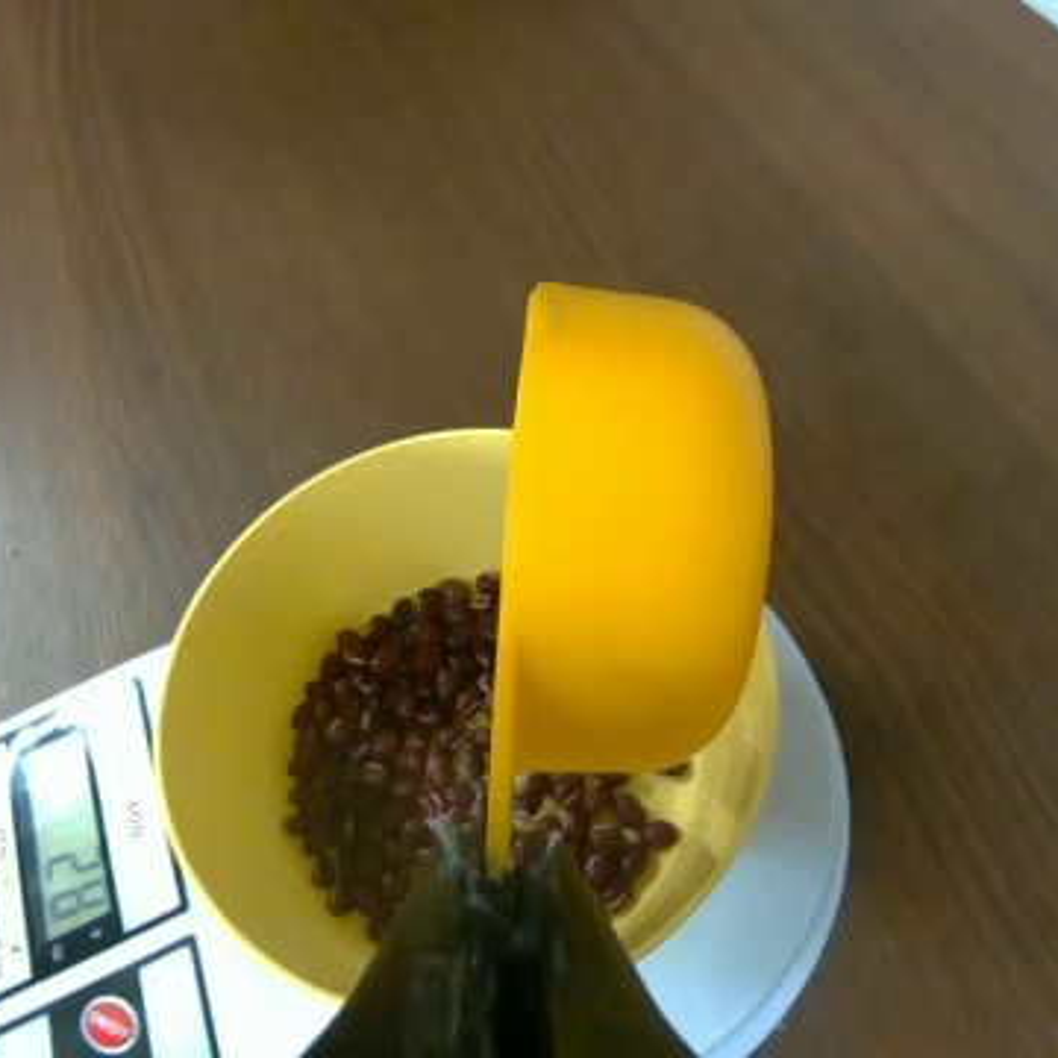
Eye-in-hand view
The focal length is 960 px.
Input: Would you mind estimating how wide the scoop is?
Output: 3 cm
Input: how far away is the white scale from the camera in this shot
Output: Depth: 22 cm.
Input: Which sits further from the lens, the pale yellow bowl or the scoop?
Output: The pale yellow bowl is the more distant one.
Input: Determine the distance from the scoop @ [636, 509] to the pale yellow bowl @ [389, 527].
Output: The distance is about 13 cm.
